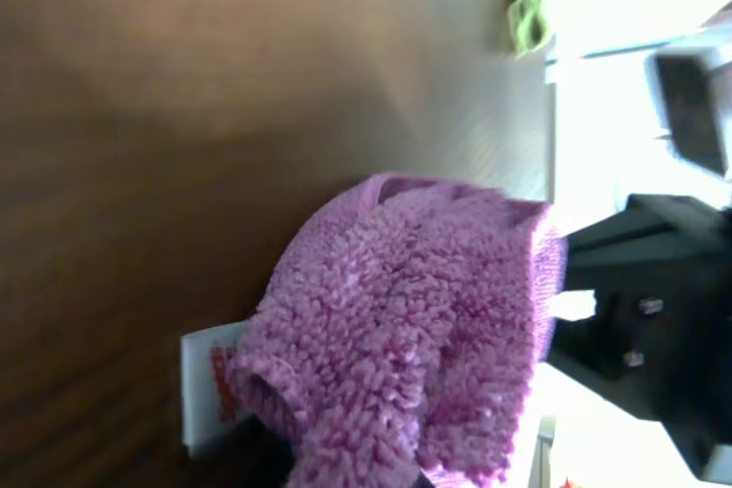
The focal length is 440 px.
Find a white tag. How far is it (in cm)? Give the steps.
Position in the image: (213, 412)
Endpoints: (213, 329), (215, 442)
Apparent size = √((215 - 213)² + (442 - 329)²) = 113 px
Physical size ≈ 2.4 cm
Distance from the camera = focal length × physical size / apparent size = 440 × 2.4 / 113 = 9.3 cm
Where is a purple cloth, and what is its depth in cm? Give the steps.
Position in the image: (395, 344)
Endpoints: (257, 310), (534, 366)
Apparent size = √((534 - 257)² + (366 - 310)²) = 283 px
Physical size ≈ 5.2 cm
Distance from the camera = focal length × physical size / apparent size = 440 × 5.2 / 283 = 8.1 cm
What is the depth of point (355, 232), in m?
0.102
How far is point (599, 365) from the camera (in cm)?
15.4
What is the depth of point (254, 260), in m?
0.098
